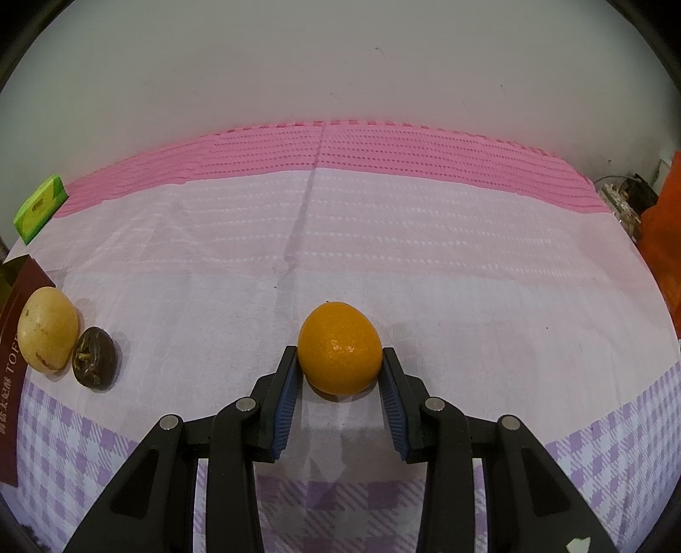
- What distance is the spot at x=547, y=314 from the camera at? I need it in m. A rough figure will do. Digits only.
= 0.14
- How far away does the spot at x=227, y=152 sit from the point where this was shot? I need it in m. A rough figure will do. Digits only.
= 0.26
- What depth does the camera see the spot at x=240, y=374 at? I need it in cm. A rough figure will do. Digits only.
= 12
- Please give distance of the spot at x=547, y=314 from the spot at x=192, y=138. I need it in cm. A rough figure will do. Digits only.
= 47
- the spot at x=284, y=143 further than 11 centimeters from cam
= yes
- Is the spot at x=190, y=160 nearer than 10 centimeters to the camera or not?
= no
